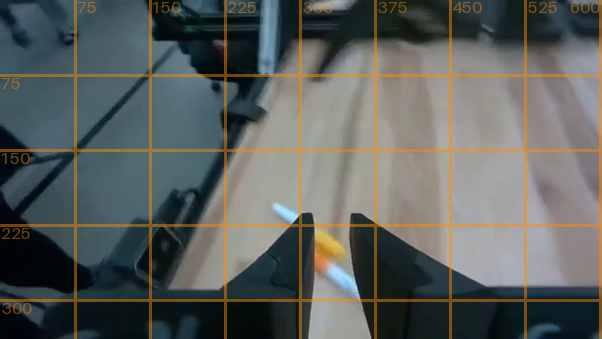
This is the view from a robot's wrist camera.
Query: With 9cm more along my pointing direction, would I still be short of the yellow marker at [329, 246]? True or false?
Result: True
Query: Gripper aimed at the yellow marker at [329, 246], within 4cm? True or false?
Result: False
